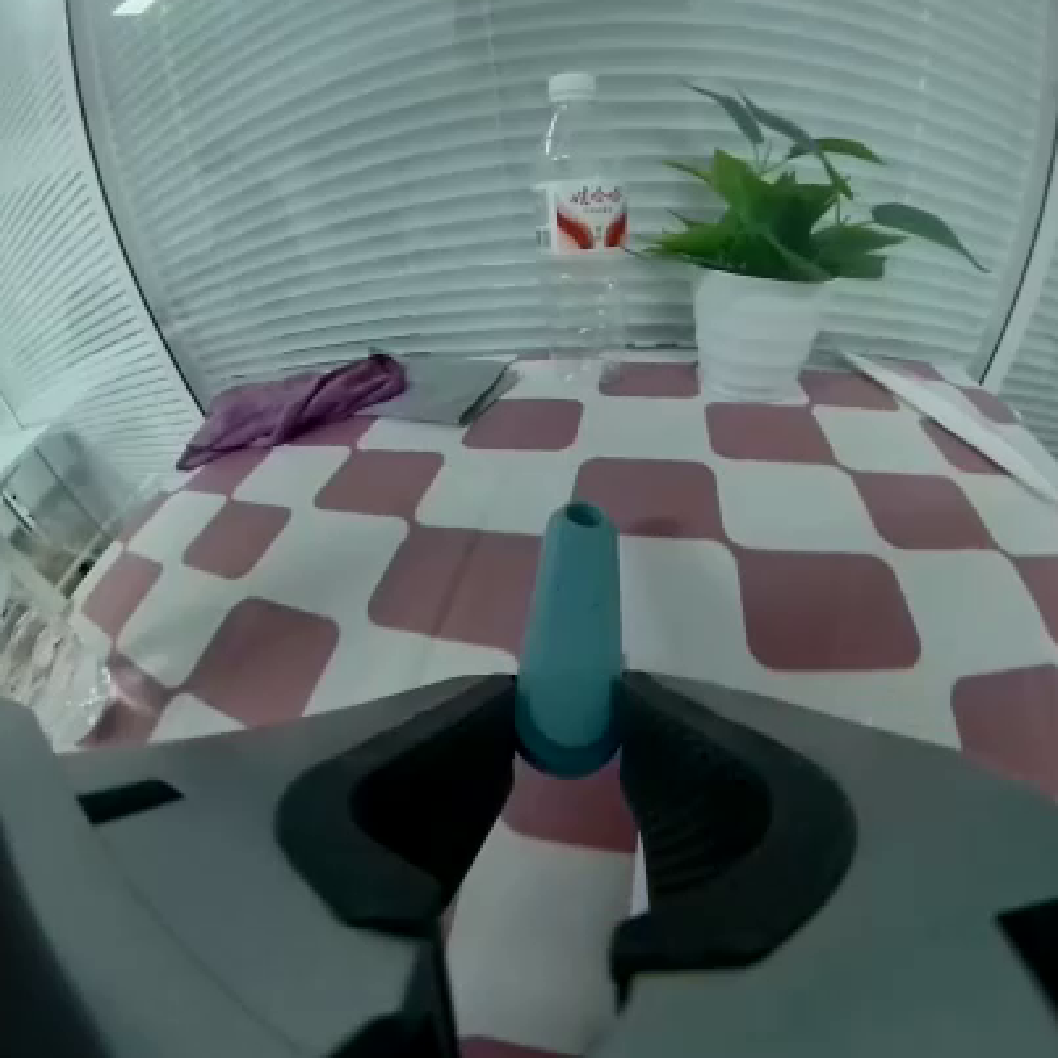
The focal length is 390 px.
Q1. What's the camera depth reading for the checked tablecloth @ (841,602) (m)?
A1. 0.161 metres

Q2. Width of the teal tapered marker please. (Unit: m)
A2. 0.028 metres

